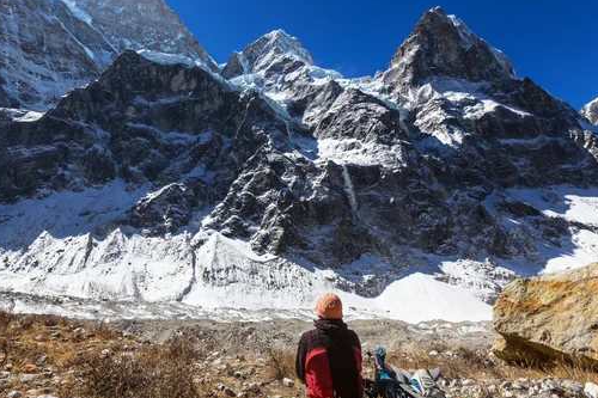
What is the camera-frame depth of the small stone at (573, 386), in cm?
542.2
